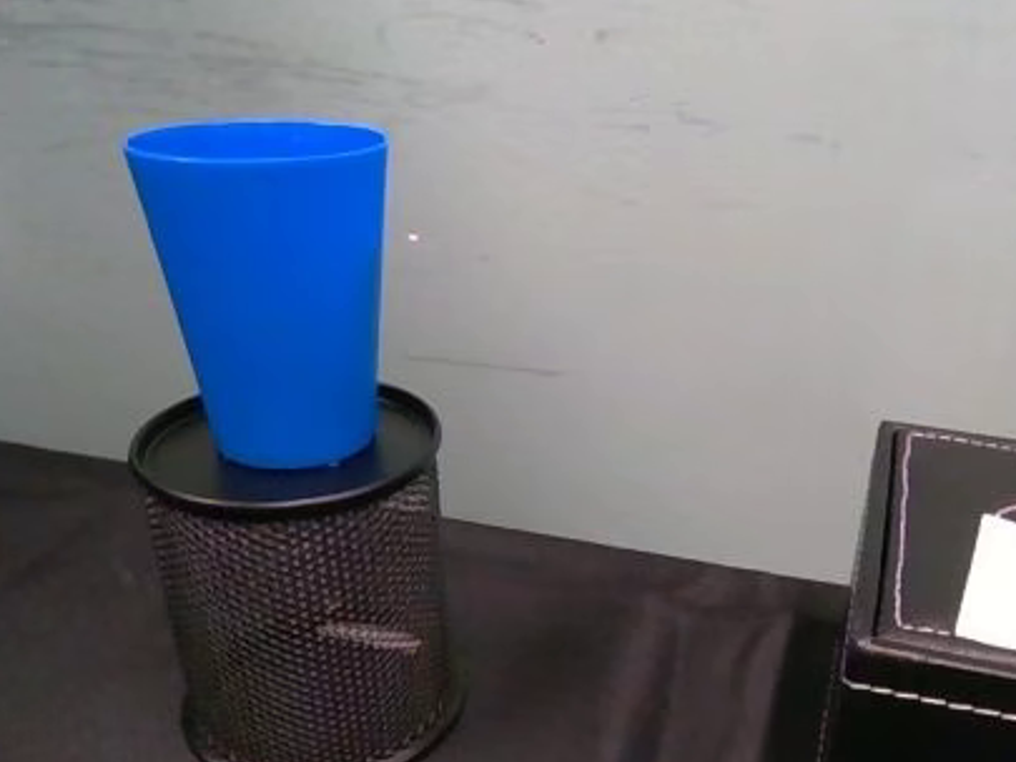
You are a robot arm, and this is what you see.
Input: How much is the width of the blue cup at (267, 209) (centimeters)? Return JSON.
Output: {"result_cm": 5.0}
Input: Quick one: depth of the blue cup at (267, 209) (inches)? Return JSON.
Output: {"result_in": 8.7}
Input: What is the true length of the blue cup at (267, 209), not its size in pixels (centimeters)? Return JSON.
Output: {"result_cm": 9.3}
